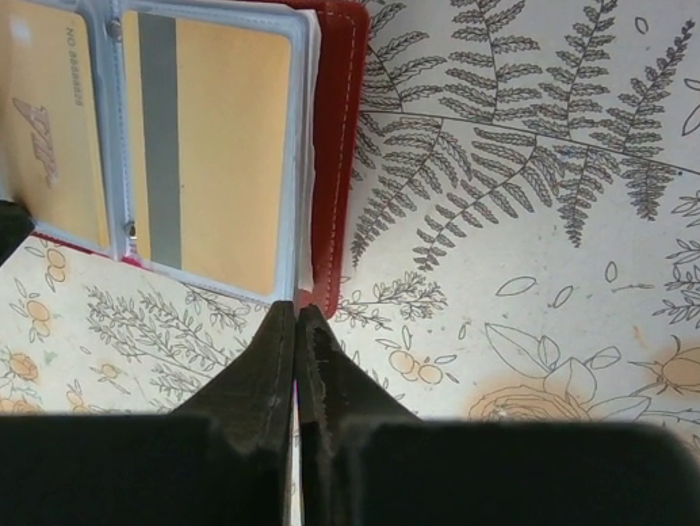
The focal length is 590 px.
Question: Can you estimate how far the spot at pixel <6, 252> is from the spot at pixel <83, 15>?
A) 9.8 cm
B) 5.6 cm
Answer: A) 9.8 cm

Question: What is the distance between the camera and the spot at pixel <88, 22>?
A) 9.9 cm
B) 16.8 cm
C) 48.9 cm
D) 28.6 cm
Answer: B) 16.8 cm

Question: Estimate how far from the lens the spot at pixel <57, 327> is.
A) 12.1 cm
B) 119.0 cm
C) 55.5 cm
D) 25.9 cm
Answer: D) 25.9 cm

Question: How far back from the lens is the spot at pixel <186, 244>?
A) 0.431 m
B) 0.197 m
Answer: B) 0.197 m

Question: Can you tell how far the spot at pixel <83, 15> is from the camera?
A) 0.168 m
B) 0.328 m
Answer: A) 0.168 m

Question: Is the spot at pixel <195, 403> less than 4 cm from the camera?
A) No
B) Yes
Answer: A) No

